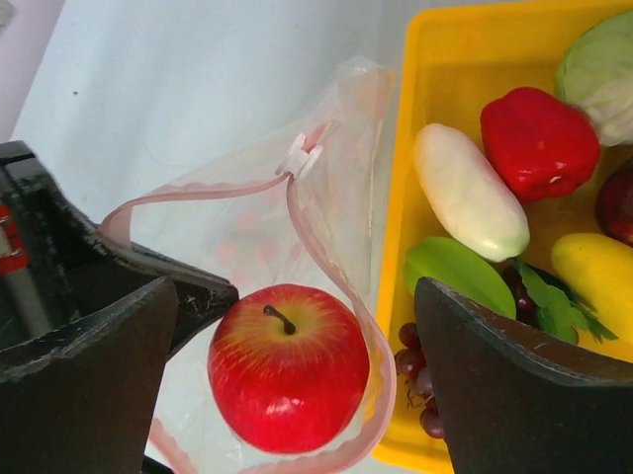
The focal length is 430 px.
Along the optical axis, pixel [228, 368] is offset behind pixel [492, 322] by 8 cm.
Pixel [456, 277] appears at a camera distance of 33 cm.
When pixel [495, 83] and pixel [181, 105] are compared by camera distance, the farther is pixel [181, 105].
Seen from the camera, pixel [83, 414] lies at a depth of 8 cm.
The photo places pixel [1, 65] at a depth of 57 cm.
